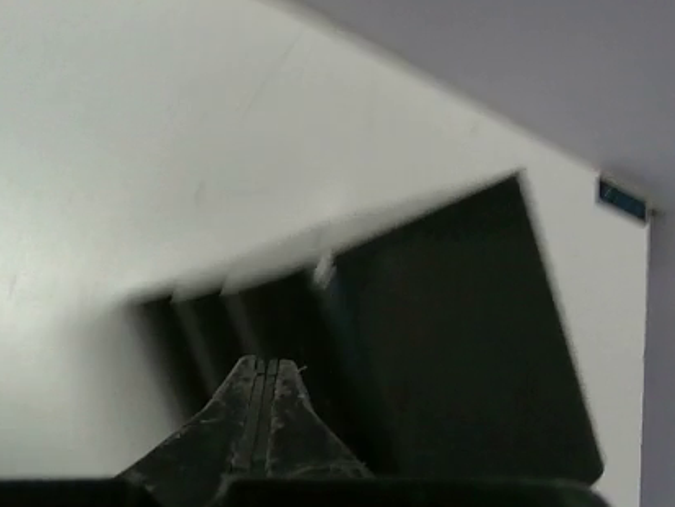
### From the viewpoint of this shot, is the black drawer box @ 468,327 under 15 centimeters away? Reply YES or NO.
NO

### In this image, is point 437,475 over 50 centimeters away from the camera? Reply YES or NO.
NO

### Does point 335,152 lie beyond 90 centimeters of the camera? Reply YES or NO.
NO

### Measure point 335,152 to the black drawer box @ 468,327, straight line. Measure in centimetres. Tell me briefly.
Around 24.5 centimeters, point to point.

### Which object lies further away from the lens, point 584,192 or point 157,231? Answer in a sentence.
Point 584,192 is the more distant one.

